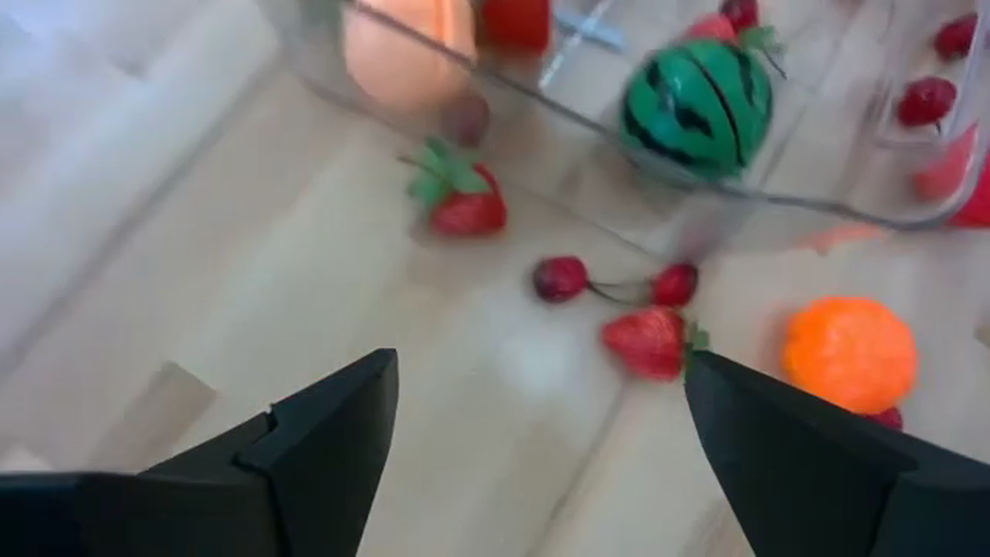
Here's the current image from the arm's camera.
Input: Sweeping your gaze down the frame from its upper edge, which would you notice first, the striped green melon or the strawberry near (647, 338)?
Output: the striped green melon
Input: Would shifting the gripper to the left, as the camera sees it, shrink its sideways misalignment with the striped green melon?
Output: no
